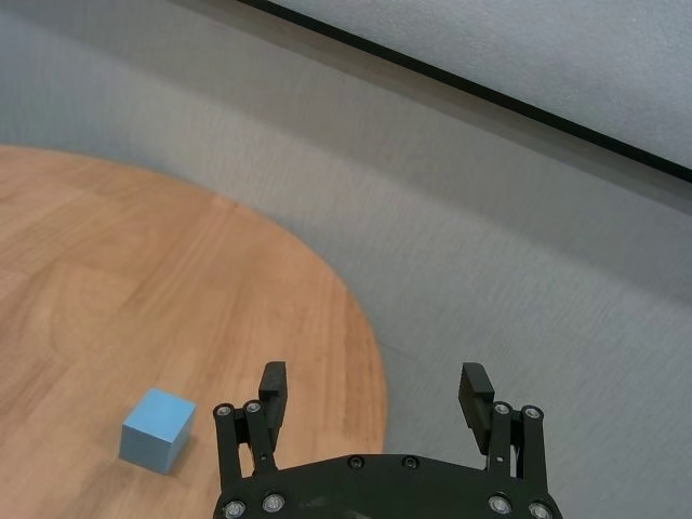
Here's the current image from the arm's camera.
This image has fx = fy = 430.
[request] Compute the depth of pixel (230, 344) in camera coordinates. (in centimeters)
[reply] 36 centimeters
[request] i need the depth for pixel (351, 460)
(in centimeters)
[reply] 11 centimeters
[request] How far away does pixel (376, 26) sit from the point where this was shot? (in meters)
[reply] 0.45 meters
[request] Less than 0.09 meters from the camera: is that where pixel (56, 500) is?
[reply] no
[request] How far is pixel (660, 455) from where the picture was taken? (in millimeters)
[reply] 577 millimeters
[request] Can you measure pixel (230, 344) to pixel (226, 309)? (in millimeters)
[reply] 46 millimeters
